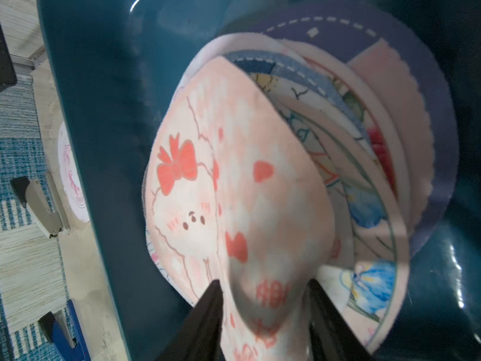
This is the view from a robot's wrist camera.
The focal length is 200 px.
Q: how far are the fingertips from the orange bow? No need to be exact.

The fingertips are 4 inches from the orange bow.

